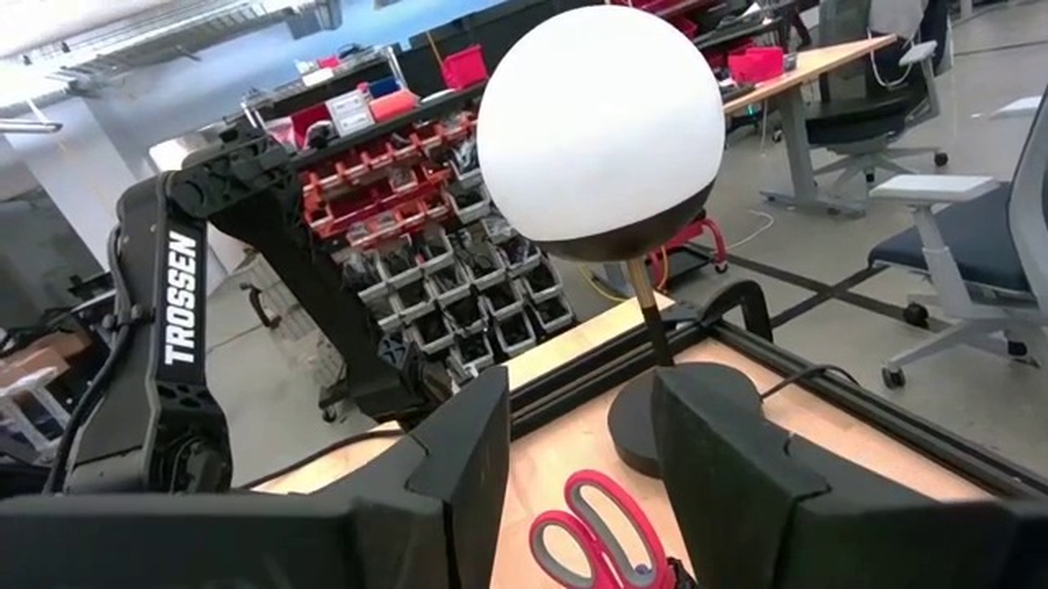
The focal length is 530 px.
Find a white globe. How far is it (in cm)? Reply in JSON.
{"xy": [601, 108], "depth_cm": 36.3}
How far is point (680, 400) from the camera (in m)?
0.087
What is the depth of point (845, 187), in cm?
290.3
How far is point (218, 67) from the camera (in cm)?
464.7
